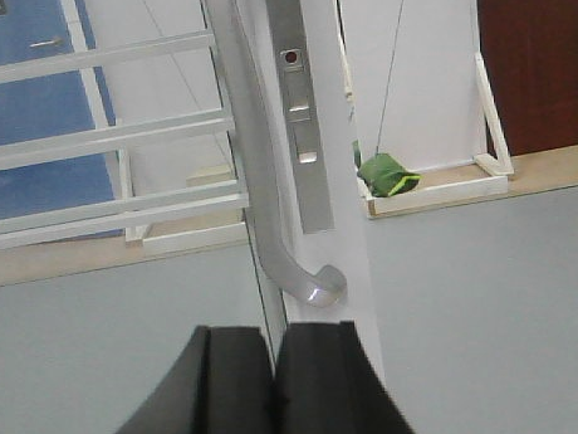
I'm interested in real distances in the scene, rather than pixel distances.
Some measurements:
Judging from the image, how far is point column 507, row 213 from point column 211, row 217? Roughly is fine. 2.2 meters
From the camera's viewpoint, is point column 137, row 72 closer in than point column 434, row 332? Reply YES or NO. YES
point column 303, row 232 vs point column 507, row 213, which is further away point column 507, row 213
Tell me the distance from the camera to point column 445, row 294. Roughly is fine. 2.0 meters
What's the distance from my viewpoint to point column 544, row 179? Roughly is fine. 2.7 meters
Can you tell how far point column 211, row 217 is from the camera? Roughly is fine. 0.5 meters
